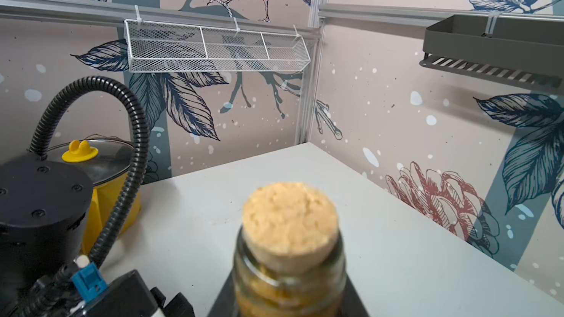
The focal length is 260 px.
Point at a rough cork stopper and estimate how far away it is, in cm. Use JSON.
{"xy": [288, 217], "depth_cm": 6.4}
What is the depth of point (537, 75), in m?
0.342
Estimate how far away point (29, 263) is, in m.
0.165
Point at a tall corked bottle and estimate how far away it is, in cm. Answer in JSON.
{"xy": [288, 274], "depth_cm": 5.9}
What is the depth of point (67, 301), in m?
0.159
